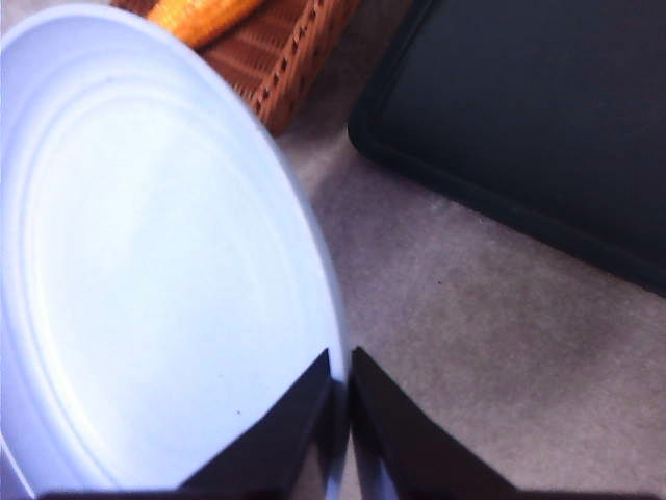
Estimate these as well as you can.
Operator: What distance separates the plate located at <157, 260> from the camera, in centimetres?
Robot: 16.8
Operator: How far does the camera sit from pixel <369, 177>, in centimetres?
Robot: 31.1
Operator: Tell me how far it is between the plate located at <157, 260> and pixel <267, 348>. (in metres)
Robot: 0.055
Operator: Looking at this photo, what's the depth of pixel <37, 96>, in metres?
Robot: 0.174
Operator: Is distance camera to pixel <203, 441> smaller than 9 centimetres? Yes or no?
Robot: no
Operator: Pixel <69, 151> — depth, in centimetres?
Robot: 18.1
